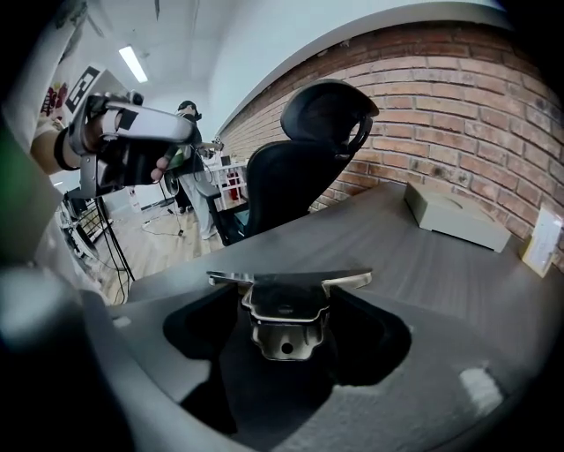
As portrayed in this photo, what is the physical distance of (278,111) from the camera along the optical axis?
875 mm

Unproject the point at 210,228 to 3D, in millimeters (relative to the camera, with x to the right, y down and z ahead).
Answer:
(-875, 78, 1510)

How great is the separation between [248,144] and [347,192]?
4.551 feet

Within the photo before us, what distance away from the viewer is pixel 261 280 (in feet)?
0.315

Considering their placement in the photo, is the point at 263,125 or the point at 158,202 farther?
the point at 158,202

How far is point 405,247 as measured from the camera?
0.498ft

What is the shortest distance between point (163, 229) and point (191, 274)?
2301mm

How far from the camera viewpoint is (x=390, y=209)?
253 millimetres

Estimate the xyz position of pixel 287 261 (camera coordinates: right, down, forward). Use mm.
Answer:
(6, 48, 156)

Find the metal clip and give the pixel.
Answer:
(284, 308)

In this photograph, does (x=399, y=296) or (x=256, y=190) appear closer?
(x=399, y=296)

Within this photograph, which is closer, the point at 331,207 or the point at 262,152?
the point at 262,152

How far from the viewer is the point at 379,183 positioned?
1.658ft

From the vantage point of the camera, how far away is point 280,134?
0.955 m

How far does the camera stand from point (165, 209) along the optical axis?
2319mm

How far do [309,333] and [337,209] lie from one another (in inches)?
9.55

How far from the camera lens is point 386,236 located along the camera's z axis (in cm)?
17.9

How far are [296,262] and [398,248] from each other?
0.148 m
